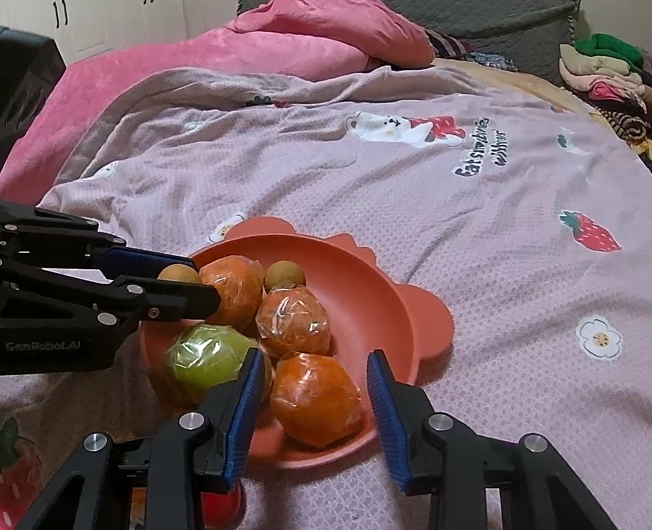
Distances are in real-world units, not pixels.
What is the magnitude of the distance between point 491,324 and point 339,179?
0.173 meters

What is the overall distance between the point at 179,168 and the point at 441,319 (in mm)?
281

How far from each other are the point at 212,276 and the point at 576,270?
239 millimetres

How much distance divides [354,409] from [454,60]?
1.612m

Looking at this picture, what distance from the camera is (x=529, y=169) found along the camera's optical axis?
319mm

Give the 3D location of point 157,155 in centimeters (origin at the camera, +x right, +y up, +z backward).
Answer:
(-19.7, 13.1, -33.6)

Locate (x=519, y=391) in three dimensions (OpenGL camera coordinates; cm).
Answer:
(9.6, -6.1, -13.3)

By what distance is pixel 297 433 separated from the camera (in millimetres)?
121

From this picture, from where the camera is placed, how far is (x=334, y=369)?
0.130m

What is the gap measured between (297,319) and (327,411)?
0.049 m

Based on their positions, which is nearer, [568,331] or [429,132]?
[568,331]

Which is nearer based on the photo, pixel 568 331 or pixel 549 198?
pixel 568 331

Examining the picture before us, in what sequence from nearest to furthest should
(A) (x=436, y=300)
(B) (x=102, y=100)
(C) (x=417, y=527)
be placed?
1. (C) (x=417, y=527)
2. (A) (x=436, y=300)
3. (B) (x=102, y=100)

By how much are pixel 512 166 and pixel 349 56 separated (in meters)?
0.573

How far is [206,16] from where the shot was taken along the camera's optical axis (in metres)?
1.962

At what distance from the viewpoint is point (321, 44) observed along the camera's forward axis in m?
0.623

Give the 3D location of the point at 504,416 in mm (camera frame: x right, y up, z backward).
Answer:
(84, -69, -125)

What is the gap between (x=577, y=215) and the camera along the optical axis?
0.817 ft

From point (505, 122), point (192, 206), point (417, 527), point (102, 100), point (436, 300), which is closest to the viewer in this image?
point (417, 527)

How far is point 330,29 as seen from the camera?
2.272 feet

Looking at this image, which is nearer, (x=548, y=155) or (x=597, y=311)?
(x=597, y=311)

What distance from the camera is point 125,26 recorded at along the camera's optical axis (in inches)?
63.38

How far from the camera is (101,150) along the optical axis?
0.332 m
